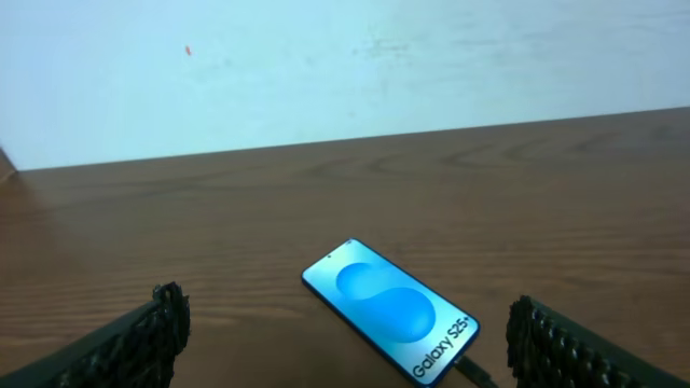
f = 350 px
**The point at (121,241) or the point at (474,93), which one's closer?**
The point at (121,241) is nearer the lens.

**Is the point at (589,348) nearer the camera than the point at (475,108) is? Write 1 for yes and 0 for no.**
1

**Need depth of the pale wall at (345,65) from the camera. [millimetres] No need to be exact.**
It's roughly 535 mm from the lens.

